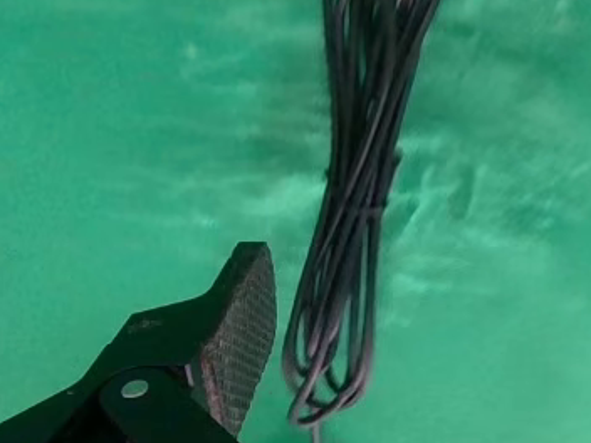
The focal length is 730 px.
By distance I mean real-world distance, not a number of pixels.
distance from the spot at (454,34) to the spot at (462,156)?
~3.6 cm
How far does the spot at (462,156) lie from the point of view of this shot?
~21.6 cm
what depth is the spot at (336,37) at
~20.1 cm
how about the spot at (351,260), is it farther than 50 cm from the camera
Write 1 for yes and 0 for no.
0
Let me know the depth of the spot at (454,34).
~20.5 cm
